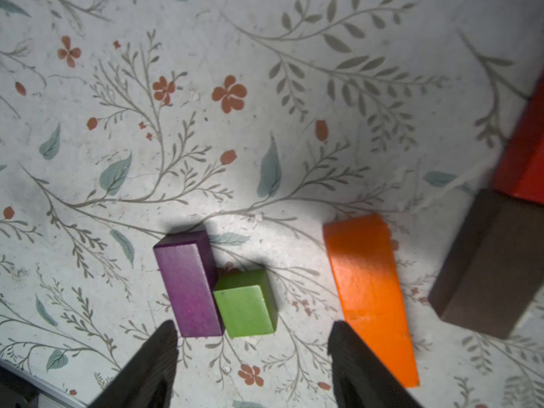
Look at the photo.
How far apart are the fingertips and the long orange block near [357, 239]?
59mm

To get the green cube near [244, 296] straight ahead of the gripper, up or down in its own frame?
down

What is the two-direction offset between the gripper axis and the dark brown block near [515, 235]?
right by 106mm, up by 27mm

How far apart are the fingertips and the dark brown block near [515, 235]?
112mm

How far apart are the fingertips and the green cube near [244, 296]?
43mm

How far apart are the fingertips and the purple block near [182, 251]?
63mm

